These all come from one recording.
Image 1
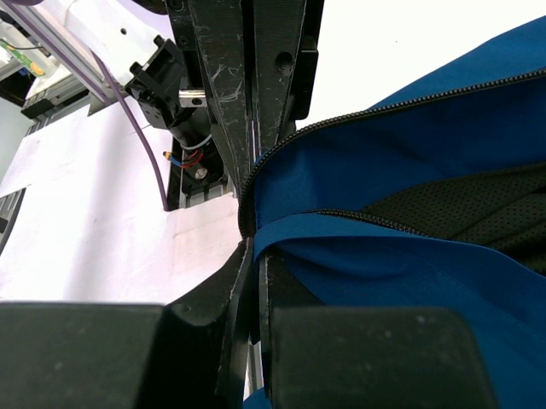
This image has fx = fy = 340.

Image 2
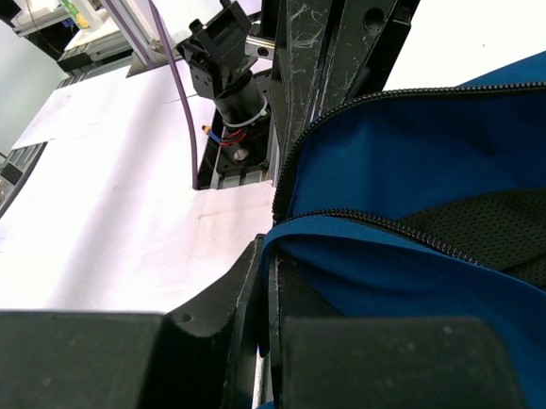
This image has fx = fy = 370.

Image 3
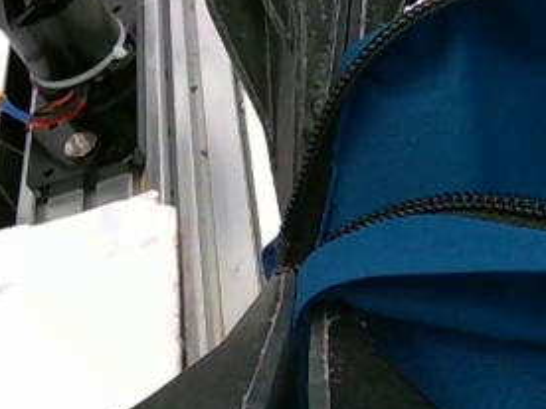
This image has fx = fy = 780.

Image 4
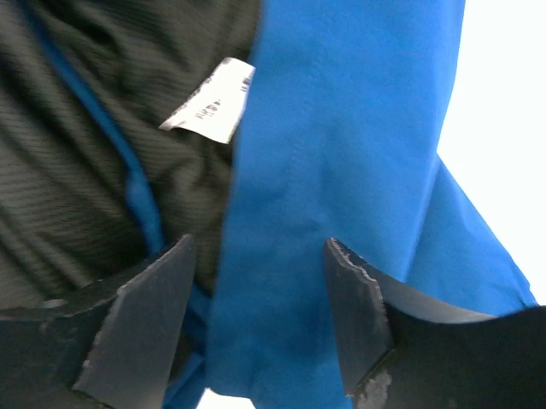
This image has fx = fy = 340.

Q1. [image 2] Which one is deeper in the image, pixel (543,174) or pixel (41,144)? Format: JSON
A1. {"estimate": "pixel (41,144)"}

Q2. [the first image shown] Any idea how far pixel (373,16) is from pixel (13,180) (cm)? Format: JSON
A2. {"estimate_cm": 83.9}

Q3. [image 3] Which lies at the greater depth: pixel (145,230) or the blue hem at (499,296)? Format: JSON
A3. {"estimate": "pixel (145,230)"}

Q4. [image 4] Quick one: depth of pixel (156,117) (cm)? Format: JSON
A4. {"estimate_cm": 13.2}

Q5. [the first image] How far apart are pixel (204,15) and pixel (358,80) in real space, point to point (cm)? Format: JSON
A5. {"estimate_cm": 35.8}

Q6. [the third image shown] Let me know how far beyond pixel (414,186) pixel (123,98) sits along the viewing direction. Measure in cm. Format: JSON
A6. {"estimate_cm": 33.6}

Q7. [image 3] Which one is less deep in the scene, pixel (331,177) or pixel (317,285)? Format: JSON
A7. {"estimate": "pixel (317,285)"}

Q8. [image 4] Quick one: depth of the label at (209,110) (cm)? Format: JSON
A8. {"estimate_cm": 13.8}

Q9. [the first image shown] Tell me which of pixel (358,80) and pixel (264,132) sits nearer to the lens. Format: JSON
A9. {"estimate": "pixel (264,132)"}

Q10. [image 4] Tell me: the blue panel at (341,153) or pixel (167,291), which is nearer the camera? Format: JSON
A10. {"estimate": "pixel (167,291)"}

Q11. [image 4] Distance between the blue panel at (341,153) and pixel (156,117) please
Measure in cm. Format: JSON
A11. {"estimate_cm": 7.7}

